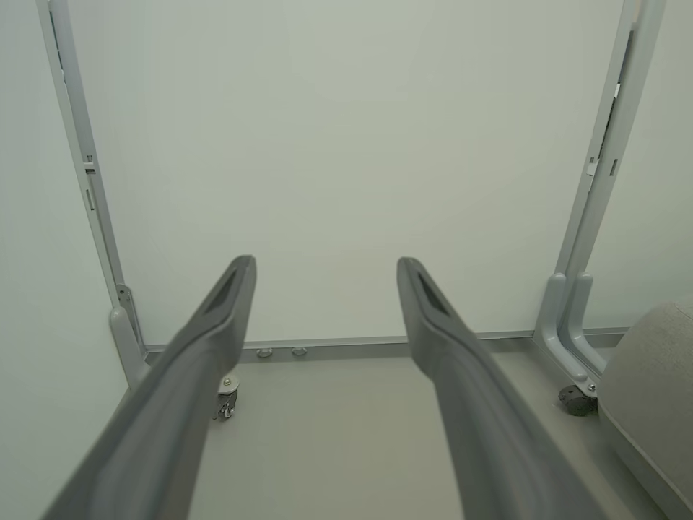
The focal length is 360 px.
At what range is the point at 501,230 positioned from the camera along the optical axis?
0.744 m

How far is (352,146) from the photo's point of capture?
629mm

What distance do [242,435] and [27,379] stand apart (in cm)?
37.3

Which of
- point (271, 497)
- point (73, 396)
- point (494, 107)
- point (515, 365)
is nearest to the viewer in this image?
point (73, 396)

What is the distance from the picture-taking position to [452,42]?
0.581 m

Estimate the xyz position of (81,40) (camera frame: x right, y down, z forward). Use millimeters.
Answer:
(-404, -337, 487)

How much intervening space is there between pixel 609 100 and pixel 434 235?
15.56 inches

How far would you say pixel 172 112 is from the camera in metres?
0.555

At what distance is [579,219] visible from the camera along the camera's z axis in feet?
2.500

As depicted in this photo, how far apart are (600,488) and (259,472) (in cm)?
55.7

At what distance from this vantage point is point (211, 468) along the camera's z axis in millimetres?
581

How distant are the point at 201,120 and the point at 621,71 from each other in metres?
0.752

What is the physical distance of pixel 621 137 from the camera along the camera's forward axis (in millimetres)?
694

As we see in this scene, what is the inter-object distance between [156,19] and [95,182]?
0.926 ft

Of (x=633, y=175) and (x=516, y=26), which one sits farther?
(x=633, y=175)

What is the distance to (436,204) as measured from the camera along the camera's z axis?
0.699 meters

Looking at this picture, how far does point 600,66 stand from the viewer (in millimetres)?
634

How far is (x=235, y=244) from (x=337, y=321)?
0.277 meters

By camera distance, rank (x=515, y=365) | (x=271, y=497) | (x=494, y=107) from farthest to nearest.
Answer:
1. (x=515, y=365)
2. (x=494, y=107)
3. (x=271, y=497)

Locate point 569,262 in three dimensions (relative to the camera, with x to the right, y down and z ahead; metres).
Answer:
(0.481, 0.005, 0.803)

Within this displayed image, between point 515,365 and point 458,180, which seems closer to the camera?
point 458,180

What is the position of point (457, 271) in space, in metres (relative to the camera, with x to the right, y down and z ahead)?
(0.232, 0.023, 0.768)

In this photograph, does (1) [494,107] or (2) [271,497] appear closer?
(2) [271,497]
